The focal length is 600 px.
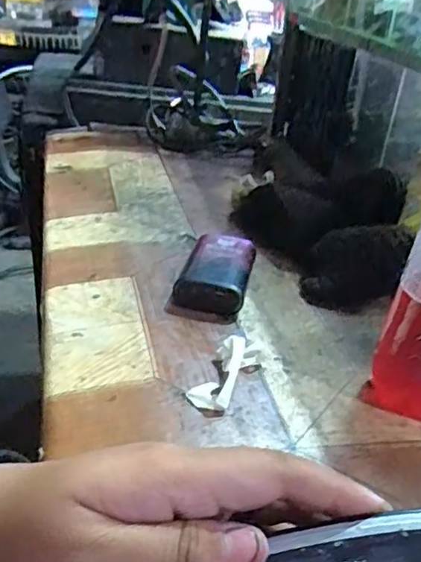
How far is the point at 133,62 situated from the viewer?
2.941 ft

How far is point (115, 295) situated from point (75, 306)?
0.029 metres

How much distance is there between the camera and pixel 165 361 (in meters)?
0.351

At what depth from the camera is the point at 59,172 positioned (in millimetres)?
657

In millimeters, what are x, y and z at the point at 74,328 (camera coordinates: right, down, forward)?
(-87, 32, 386)

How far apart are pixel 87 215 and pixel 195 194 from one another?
12.3 cm

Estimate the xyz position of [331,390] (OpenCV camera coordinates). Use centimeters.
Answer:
(7.1, 6.5, 34.4)

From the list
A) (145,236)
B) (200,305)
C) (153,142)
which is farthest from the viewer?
(153,142)

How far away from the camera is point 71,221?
0.543m

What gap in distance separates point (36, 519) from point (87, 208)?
16.84 inches

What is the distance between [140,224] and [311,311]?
183 millimetres

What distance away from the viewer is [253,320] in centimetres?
40.6

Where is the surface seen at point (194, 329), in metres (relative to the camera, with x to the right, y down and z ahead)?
(-0.010, 0.033, 0.384)

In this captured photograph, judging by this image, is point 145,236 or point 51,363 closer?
point 51,363

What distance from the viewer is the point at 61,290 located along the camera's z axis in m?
0.431

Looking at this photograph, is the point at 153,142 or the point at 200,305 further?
the point at 153,142

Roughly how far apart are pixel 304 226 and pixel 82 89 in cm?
45.4

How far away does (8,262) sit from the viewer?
7.822ft

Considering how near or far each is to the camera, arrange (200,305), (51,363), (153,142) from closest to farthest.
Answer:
(51,363) → (200,305) → (153,142)

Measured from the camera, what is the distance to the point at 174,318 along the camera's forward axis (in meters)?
0.395

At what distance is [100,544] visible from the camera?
0.533ft

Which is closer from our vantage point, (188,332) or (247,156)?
(188,332)
